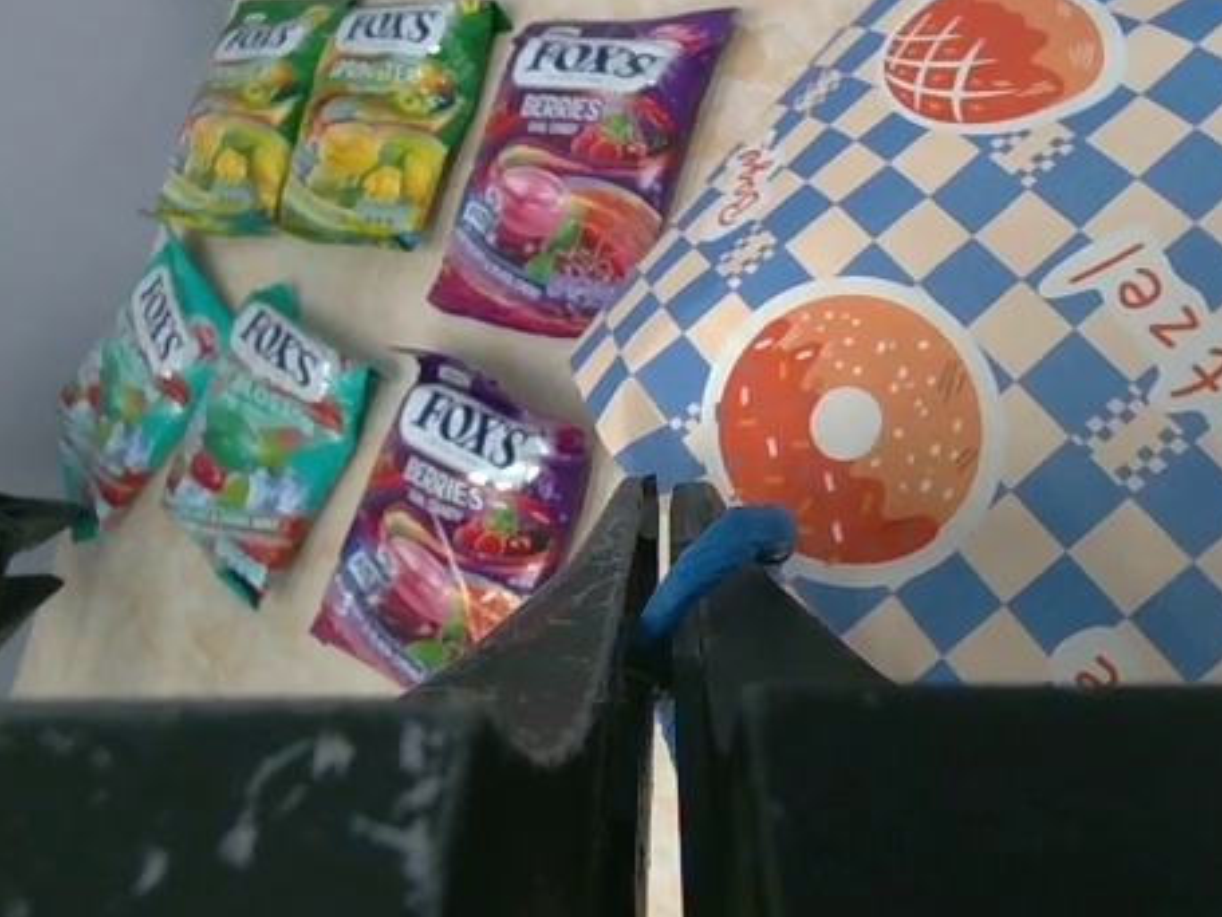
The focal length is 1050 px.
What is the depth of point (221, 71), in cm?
68.0
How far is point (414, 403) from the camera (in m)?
0.507
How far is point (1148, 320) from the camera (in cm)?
16.5
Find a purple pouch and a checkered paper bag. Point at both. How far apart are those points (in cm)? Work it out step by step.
Purple pouch: at (596, 108), depth ≈ 48.1 cm
Checkered paper bag: at (1113, 298), depth ≈ 16.8 cm
Gap across the image ≈ 15.2 cm
Depth gap = 48.1 - 16.8 = 31.3 cm
Distance = √(gap across the image² + depth gap²) = √(15.2² + 31.3²) = 34.8 cm
